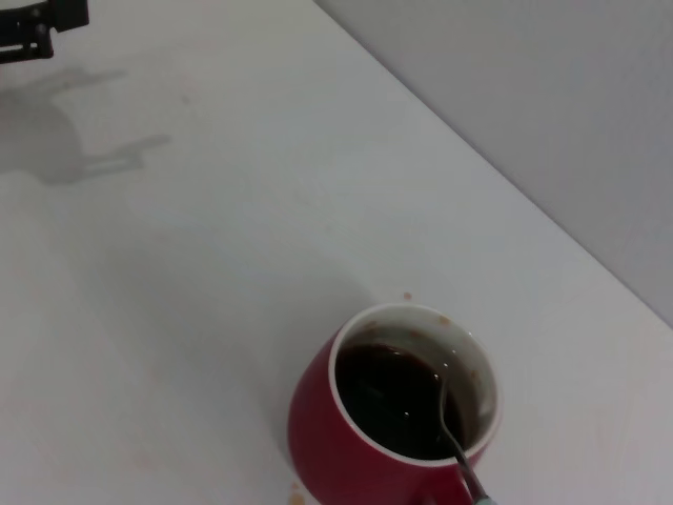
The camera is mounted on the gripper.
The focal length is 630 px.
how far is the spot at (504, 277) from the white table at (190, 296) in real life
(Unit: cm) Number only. 21.2
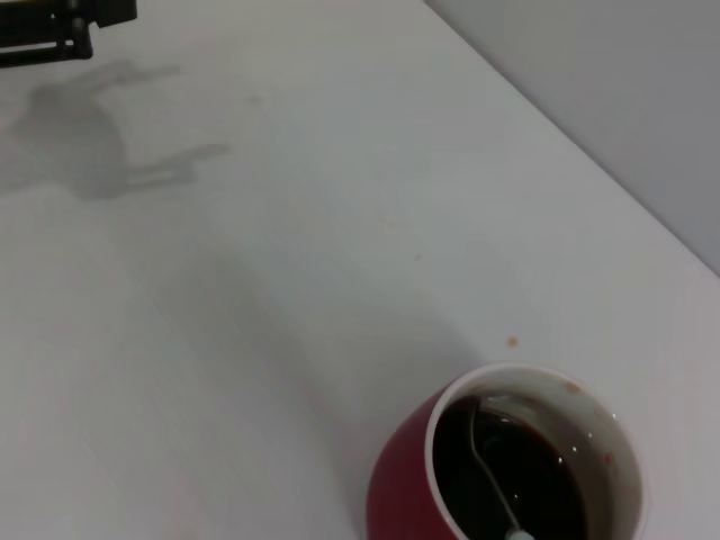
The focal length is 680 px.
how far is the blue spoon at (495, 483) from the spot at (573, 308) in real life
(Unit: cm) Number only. 13.8
